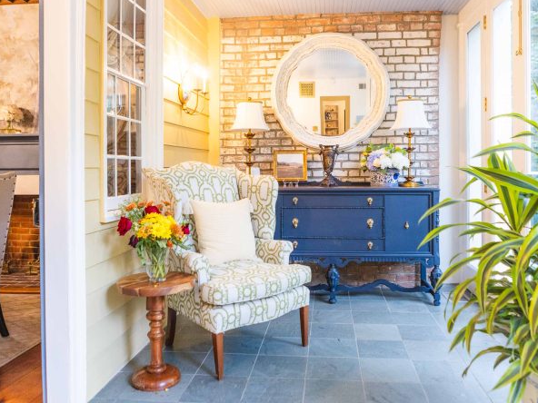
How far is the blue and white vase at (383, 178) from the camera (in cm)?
357.2
